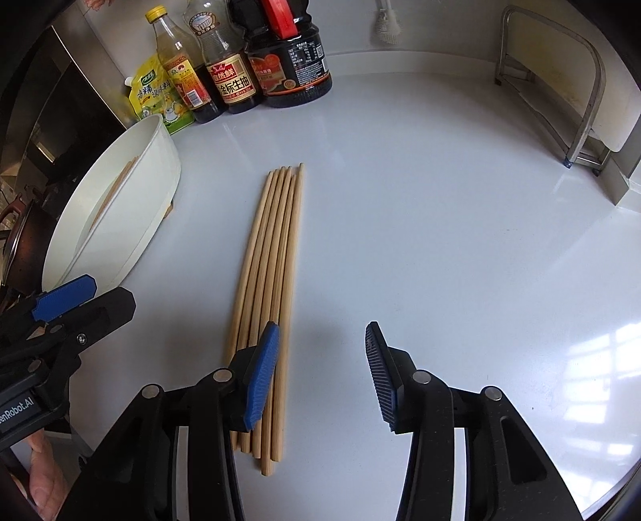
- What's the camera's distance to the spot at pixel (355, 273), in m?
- 0.165 meters
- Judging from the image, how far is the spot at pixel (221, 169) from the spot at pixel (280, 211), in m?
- 0.120 meters
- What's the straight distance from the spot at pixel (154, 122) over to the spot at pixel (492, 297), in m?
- 0.440 meters
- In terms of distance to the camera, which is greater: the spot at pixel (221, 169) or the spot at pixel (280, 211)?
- the spot at pixel (221, 169)
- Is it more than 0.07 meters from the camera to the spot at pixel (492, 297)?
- yes
